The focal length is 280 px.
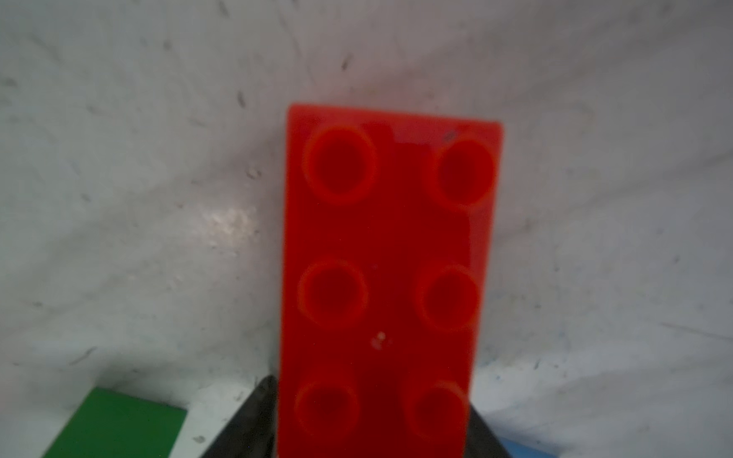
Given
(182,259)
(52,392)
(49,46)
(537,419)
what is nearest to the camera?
(49,46)

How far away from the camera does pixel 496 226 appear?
72 mm

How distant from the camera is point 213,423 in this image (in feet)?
0.342

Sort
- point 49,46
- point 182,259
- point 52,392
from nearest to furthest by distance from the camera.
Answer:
1. point 49,46
2. point 182,259
3. point 52,392

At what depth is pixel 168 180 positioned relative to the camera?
60mm

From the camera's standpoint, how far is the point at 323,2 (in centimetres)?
4.8

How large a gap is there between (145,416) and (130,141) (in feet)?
0.289

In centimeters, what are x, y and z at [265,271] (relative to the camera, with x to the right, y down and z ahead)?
(-2.7, 1.0, 7.4)

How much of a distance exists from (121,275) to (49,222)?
1.8 cm

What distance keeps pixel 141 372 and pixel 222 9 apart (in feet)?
0.332

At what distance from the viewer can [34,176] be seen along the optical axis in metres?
0.058

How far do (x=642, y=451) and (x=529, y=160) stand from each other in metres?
0.163

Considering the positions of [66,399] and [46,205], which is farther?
[66,399]

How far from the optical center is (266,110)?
0.055 meters

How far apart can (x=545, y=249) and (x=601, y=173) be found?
0.021m

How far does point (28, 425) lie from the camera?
99 mm

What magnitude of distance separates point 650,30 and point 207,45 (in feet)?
0.266

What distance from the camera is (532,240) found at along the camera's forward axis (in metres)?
0.075

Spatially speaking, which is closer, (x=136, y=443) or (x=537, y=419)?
(x=136, y=443)

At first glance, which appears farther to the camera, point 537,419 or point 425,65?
point 537,419

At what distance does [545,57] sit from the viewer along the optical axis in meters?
0.054

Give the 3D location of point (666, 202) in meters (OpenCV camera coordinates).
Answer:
(0.074, -0.006, 0.072)

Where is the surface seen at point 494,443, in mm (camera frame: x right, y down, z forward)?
(30, 46, 66)
